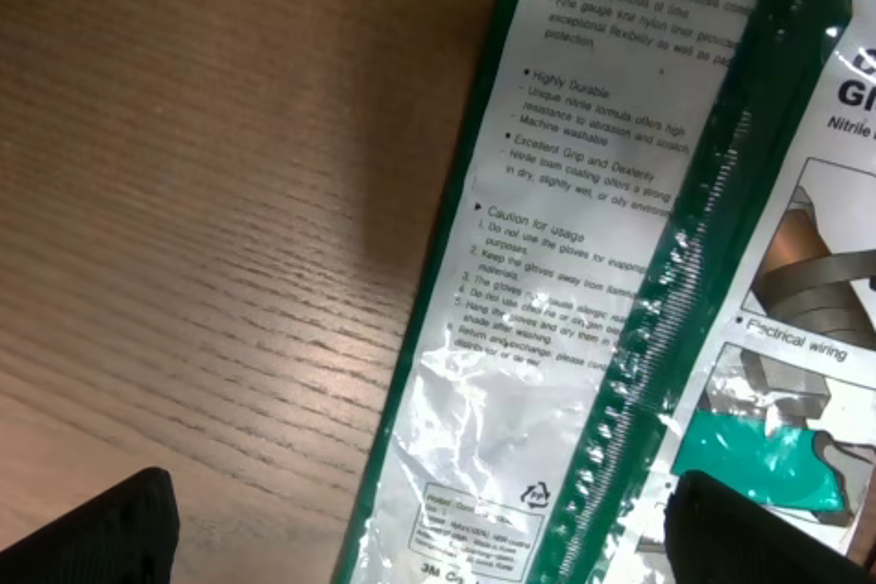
How far does the package at (x=714, y=252) sit to either side of the jaws? Answer: Should be 7.4 cm to the right.
How far forward, along the gripper's axis, is the package at (x=714, y=252) from the tips of the jaws? Answer: Roughly 6.6 cm.
Say whether I should move up or down, in my camera's view, to point at the package at (x=714, y=252). Answer: Up.
